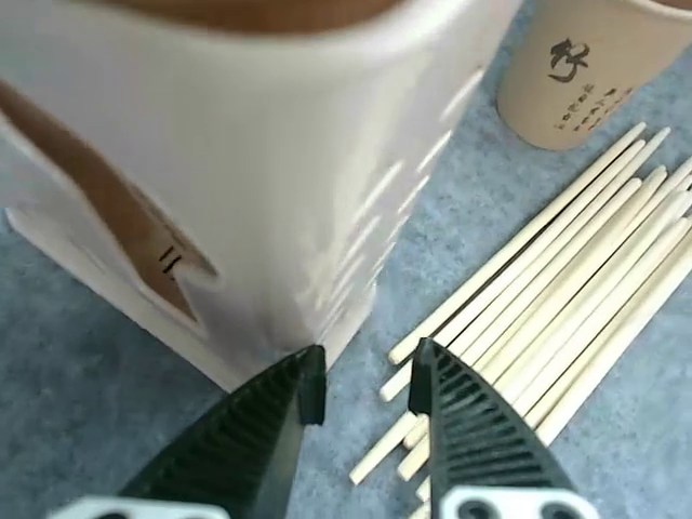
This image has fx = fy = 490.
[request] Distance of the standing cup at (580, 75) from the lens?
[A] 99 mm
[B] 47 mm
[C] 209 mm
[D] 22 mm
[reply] C
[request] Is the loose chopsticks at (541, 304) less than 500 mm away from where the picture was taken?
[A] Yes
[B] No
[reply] A
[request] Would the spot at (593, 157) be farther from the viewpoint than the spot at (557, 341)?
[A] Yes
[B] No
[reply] A
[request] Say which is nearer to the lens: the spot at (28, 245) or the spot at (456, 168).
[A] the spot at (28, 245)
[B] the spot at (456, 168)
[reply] A
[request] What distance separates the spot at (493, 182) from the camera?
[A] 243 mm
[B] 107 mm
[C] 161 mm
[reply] A
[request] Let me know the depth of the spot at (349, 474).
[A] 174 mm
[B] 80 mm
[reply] A
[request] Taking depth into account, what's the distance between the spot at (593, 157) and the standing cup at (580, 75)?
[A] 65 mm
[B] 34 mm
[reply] A
